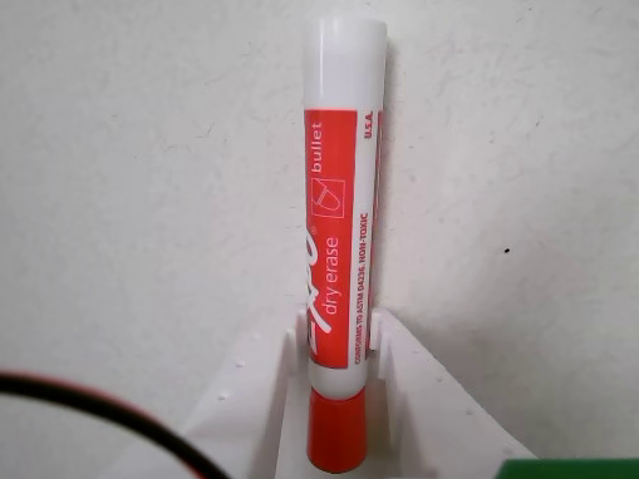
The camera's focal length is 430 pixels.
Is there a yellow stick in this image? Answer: Nope.
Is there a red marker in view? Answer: Yep.
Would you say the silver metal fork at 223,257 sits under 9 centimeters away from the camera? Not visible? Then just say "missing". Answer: missing
